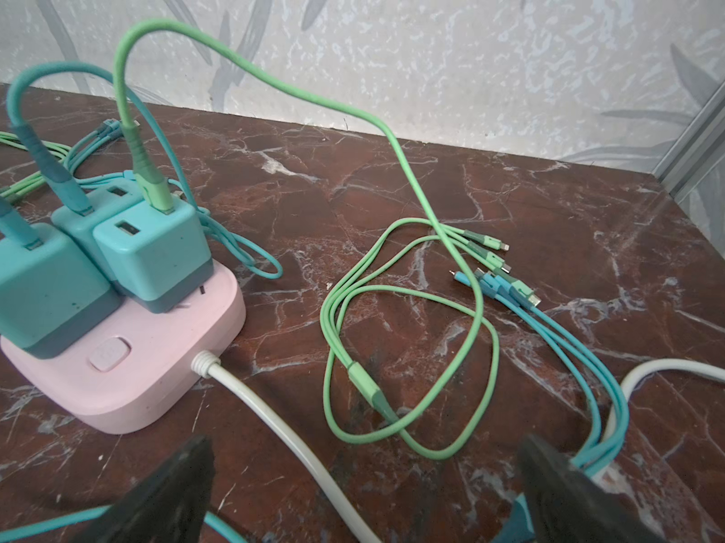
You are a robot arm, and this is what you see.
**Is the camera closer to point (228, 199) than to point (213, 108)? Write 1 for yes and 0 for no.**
1

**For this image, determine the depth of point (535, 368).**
~7.8 inches

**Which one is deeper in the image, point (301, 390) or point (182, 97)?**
Point (182, 97)

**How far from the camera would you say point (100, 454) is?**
~5.9 inches

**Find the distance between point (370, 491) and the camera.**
~5.9 inches

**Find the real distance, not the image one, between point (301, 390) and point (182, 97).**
~17.8 inches

